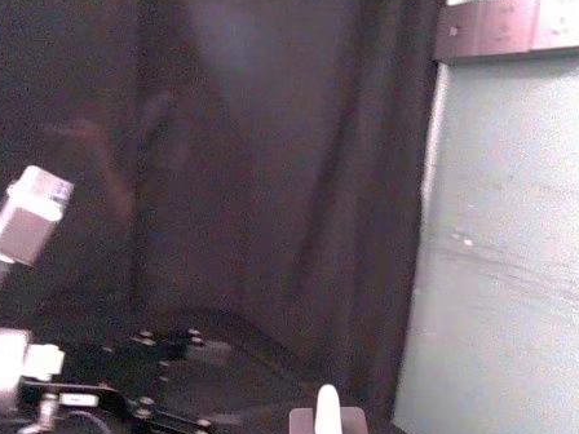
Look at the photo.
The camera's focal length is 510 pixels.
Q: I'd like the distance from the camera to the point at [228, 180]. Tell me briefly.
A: Relative to the camera, the point at [228, 180] sits at a depth of 82.5 centimetres.
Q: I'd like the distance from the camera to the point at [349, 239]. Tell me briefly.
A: Relative to the camera, the point at [349, 239] sits at a depth of 89.2 centimetres.
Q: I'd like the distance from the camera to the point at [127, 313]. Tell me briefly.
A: Relative to the camera, the point at [127, 313] sits at a depth of 80.0 centimetres.
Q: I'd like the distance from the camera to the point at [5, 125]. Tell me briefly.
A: Relative to the camera, the point at [5, 125] sits at a depth of 68.0 centimetres.
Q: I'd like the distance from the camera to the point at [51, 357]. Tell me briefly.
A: Relative to the camera, the point at [51, 357] sits at a depth of 35.4 centimetres.
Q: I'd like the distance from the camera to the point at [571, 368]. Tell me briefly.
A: Relative to the camera, the point at [571, 368] sits at a depth of 70.1 centimetres.
